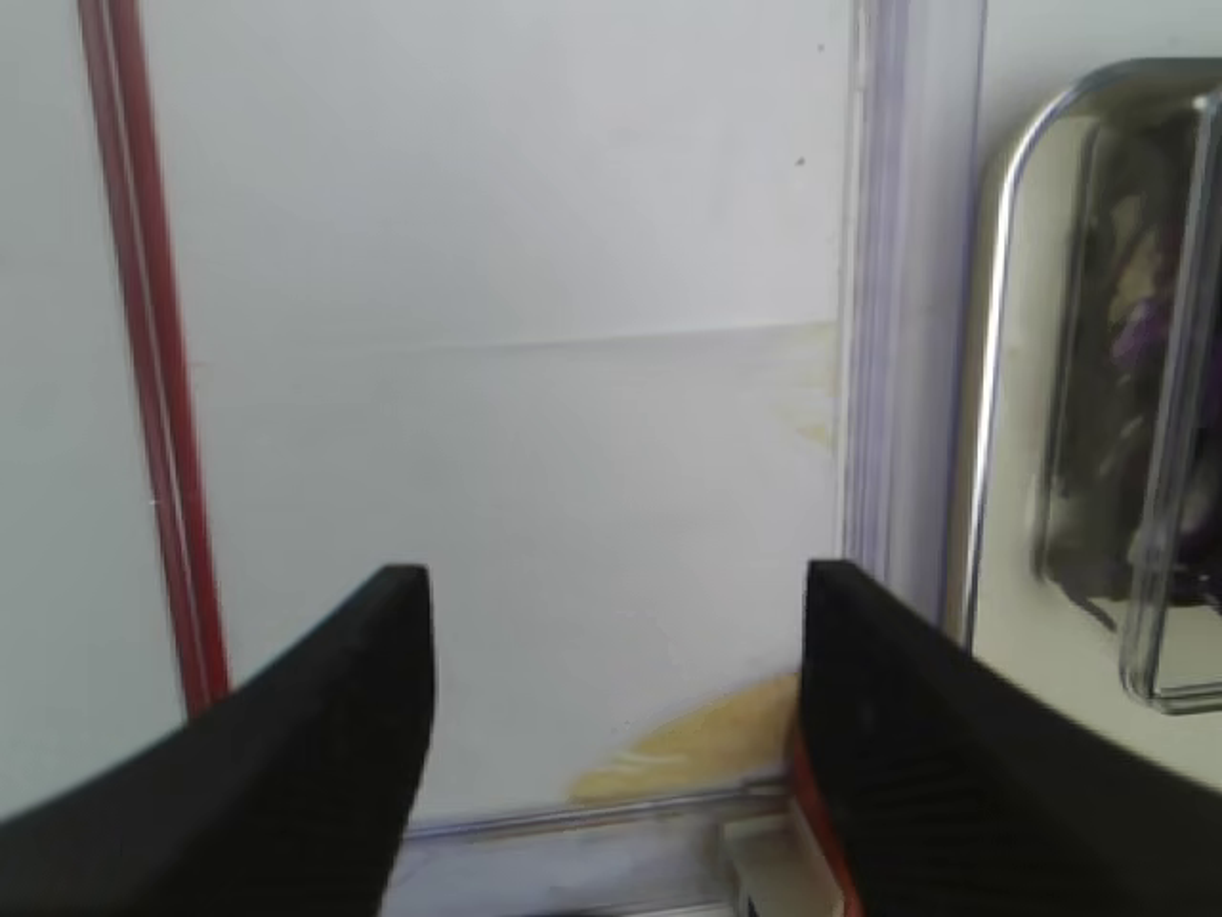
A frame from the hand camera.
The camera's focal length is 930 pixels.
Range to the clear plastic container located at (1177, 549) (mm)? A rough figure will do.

207 millimetres

